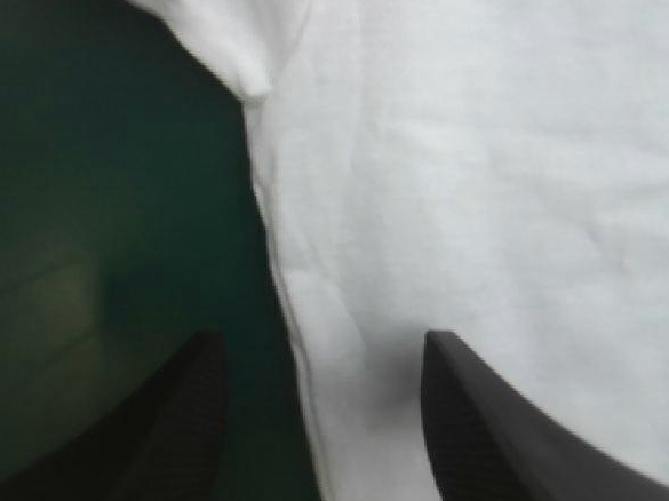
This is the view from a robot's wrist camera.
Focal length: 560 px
Prompt: Need depth of point 22,196 from the camera. Roughly is fine. Tell me briefly.
Response: The z-distance from the camera to point 22,196 is 0.13 m.

Prompt: Depth reading at point 621,382? Roughly is fine. Tell me briefly.
Response: The z-distance from the camera to point 621,382 is 0.14 m.

Prompt: Which one is farther, camera-wise: point 565,438 or point 620,61? Answer in a sentence.
Response: Of point 565,438 and point 620,61, the one with the larger depth is point 620,61.

Prompt: Camera distance of point 178,267? Roughly is fine. Answer in a sentence.
Response: From the viewpoint of this photo, point 178,267 is 0.13 m away.

Prompt: If I drew a straight line from point 621,382 to point 620,61, how long would it be? Roughly is fine. Tell me briefly.
Response: The distance from point 621,382 to point 620,61 is 0.08 m.

Prompt: What's the range from the camera to point 323,328? Roughly is fine. Tell me briefly.
Response: The z-distance from the camera to point 323,328 is 0.14 m.

Prompt: Calculate the distance from point 140,17 to point 565,438. Roughly is fine. Answer in a sentence.
Response: A straight line from point 140,17 to point 565,438 would be 0.11 m long.

Prompt: Range to point 140,17? Roughly is fine. Tell me briefly.
Response: The camera's distance to point 140,17 comes out to 0.12 m.

